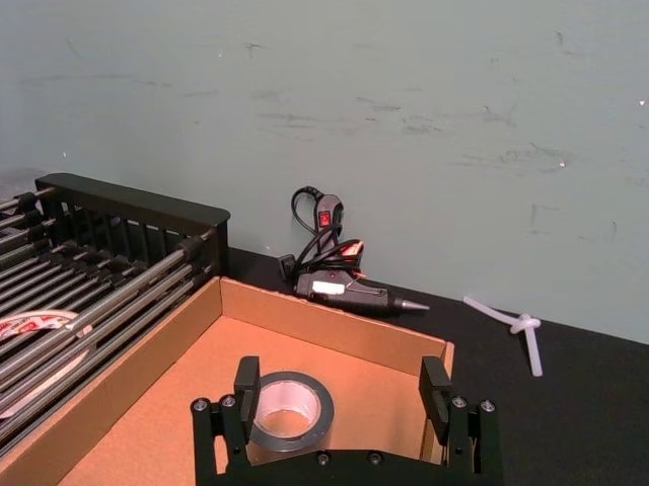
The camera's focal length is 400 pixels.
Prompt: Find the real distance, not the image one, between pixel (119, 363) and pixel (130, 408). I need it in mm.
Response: 40

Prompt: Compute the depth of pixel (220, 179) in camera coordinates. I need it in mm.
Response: 442

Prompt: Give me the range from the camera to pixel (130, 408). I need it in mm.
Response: 267

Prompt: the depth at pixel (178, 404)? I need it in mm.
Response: 273

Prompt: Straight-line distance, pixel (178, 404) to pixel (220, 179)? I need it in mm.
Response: 250

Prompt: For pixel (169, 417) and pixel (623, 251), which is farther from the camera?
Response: pixel (623, 251)

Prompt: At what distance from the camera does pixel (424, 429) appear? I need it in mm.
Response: 269

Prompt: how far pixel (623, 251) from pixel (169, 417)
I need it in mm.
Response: 374

